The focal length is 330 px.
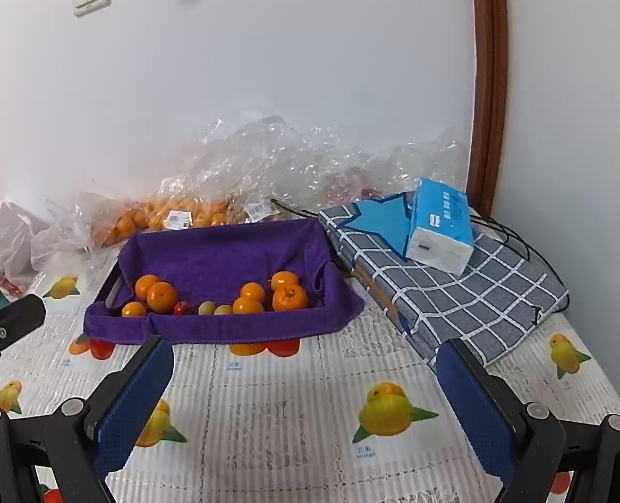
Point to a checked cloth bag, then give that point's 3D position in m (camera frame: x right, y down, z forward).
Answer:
(448, 290), at (0.180, 0.051, 0.398)

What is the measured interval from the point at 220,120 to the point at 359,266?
1.320 feet

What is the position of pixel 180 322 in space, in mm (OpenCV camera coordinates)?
(-152, 84, 357)

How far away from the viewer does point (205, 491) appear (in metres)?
0.22

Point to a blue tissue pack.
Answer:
[440,226]

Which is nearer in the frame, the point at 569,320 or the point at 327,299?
the point at 327,299

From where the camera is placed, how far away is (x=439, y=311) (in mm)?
357

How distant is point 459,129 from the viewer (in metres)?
0.64

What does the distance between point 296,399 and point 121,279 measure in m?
0.34

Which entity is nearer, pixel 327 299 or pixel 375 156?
pixel 327 299

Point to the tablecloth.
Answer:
(278,417)

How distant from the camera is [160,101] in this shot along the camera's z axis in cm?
55.2

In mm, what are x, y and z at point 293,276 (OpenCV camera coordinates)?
(-21, 33, 423)

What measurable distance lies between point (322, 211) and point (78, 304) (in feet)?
1.41

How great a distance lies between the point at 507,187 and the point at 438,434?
567 millimetres

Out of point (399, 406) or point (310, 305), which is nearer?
point (399, 406)

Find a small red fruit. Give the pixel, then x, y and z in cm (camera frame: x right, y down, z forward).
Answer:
(181, 309), at (-16.4, 7.4, 39.2)

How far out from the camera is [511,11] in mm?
424

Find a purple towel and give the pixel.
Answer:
(220, 258)

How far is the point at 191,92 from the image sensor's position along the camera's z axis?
1.813 ft

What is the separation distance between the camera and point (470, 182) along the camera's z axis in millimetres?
689

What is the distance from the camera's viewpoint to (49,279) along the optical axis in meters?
0.48
